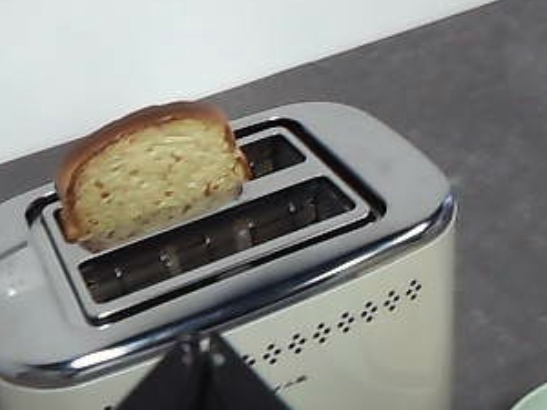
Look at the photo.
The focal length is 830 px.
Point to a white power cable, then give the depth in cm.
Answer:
I can't see the white power cable here.
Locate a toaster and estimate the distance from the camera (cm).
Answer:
[334, 321], 40 centimeters
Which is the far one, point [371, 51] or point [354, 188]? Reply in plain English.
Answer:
It would be point [371, 51].
